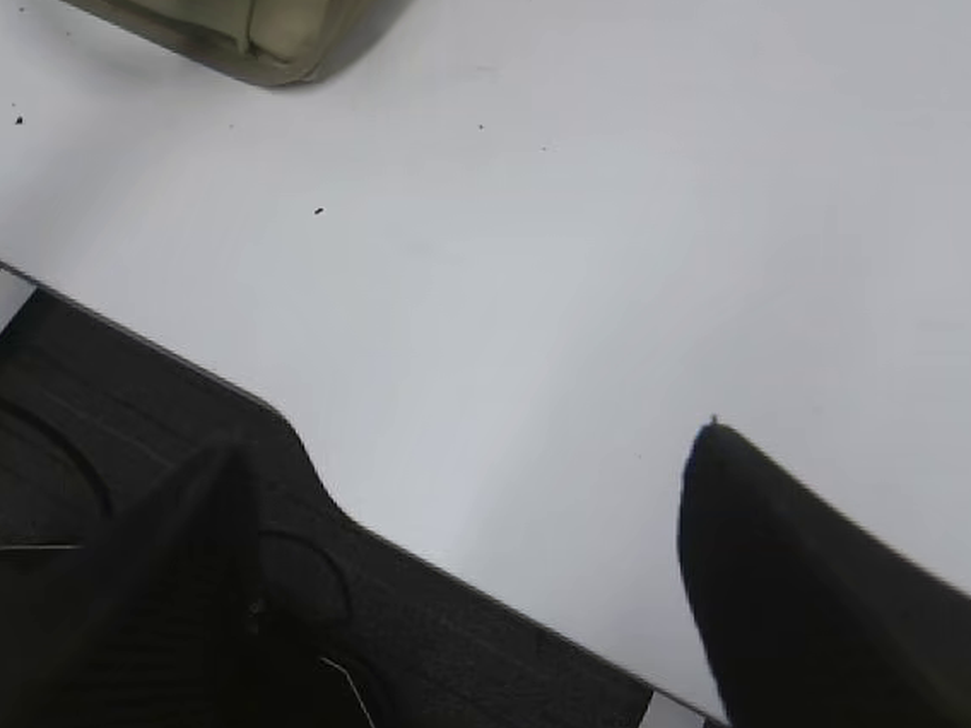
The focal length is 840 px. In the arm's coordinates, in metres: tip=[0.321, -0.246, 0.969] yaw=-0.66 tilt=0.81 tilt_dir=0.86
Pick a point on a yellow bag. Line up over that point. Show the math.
Yellow bag: at (223, 5)
Spot straight below the gripper: (418, 645)
Error right in the picture ≈ -0.090 m
Error up in the picture ≈ 0.228 m
Picture right, in the arm's axes = (cos(yaw), sin(yaw)) = (cos(-0.66), sin(-0.66)) = (0.790, -0.613)
Picture up, in the arm's axes = (-sin(yaw), cos(yaw)) = (0.613, 0.790)
Move = error right × picture right + error up × picture up = -0.090 × (0.790, -0.613) + 0.228 × (0.613, 0.790) = (0.069, 0.235) m
Target = tip + move = (0.321, -0.246) + (0.069, 0.235) = (0.390, -0.011) m
Length of the move = √(0.069² + 0.235²) = 0.245 m
Lined up before moving (within 0.02 m)? 0.245 ≥ 0.02, so no
